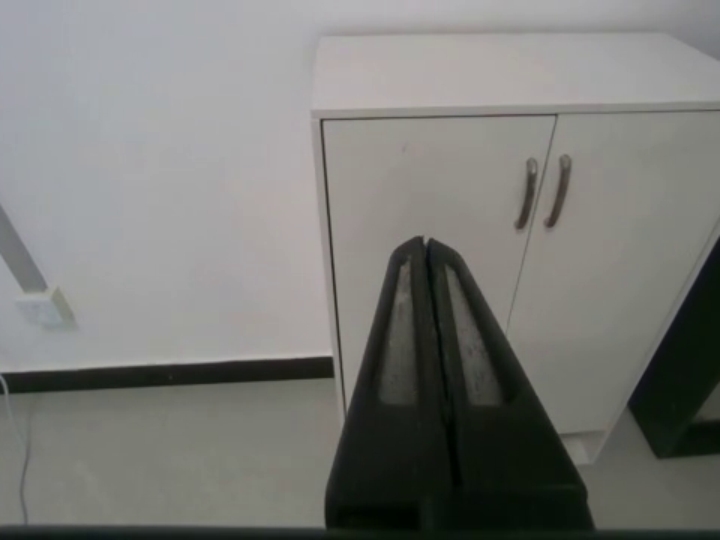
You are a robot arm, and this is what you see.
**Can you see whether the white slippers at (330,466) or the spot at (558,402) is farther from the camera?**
This photo doesn't show any white slippers.

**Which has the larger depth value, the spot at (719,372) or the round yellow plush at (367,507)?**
I can't see the round yellow plush here.

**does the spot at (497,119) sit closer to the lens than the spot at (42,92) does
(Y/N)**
Y.

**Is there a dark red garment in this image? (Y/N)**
N.

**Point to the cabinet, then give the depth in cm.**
(431,195), 54 centimeters

